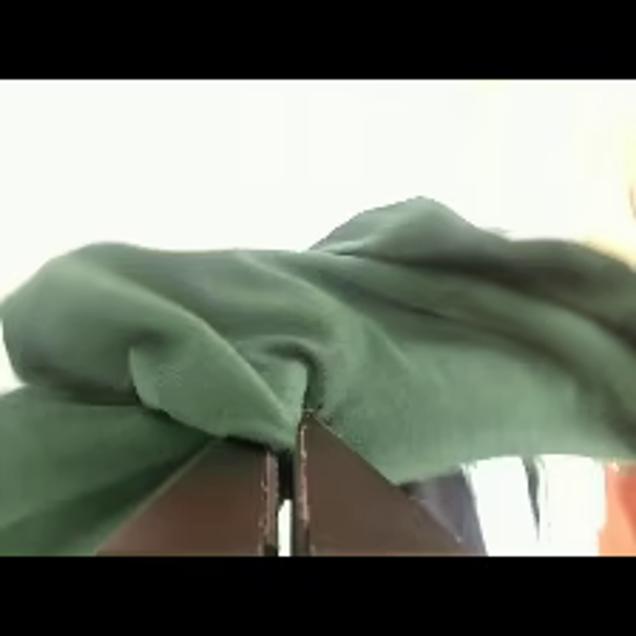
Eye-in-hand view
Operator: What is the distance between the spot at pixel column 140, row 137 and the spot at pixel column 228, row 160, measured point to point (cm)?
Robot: about 10.1 cm
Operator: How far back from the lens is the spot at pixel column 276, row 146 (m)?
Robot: about 0.698 m
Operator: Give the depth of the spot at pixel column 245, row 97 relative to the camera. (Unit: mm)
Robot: about 661 mm
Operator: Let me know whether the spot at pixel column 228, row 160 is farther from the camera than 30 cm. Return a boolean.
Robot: true
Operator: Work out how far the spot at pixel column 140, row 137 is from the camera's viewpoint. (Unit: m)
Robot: about 0.557 m
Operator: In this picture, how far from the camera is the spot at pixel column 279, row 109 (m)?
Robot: about 0.707 m
